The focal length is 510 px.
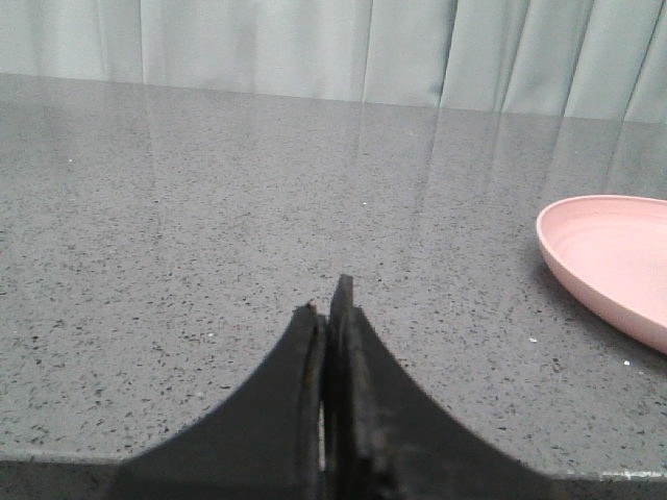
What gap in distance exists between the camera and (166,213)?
36.3cm

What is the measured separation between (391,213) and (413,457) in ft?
1.096

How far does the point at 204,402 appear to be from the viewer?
20.6 cm

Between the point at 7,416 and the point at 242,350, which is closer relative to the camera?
the point at 7,416

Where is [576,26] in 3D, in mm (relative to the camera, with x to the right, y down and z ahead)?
(347, -287, 737)

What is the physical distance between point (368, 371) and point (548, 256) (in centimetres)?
22.6

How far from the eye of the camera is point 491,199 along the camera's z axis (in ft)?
1.418

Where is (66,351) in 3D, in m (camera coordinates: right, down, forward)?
(-0.118, 0.055, 0.228)

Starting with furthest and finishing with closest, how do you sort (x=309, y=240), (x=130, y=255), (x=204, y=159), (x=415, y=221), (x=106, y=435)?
1. (x=204, y=159)
2. (x=415, y=221)
3. (x=309, y=240)
4. (x=130, y=255)
5. (x=106, y=435)

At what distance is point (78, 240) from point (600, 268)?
325mm

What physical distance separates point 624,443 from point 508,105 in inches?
25.59

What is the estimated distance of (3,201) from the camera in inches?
14.24

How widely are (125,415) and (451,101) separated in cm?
67.7

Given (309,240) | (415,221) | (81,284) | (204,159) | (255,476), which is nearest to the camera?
(255,476)

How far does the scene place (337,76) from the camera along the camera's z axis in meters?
0.752

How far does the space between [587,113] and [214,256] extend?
685 mm

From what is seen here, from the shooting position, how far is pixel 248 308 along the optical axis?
265 mm

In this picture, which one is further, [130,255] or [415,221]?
[415,221]

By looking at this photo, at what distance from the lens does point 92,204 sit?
1.203ft

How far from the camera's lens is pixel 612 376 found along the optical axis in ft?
0.775

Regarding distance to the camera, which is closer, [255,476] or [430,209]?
[255,476]

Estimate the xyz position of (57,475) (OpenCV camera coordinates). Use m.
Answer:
(-0.096, 0.086, 0.178)

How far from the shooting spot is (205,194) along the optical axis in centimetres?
40.0
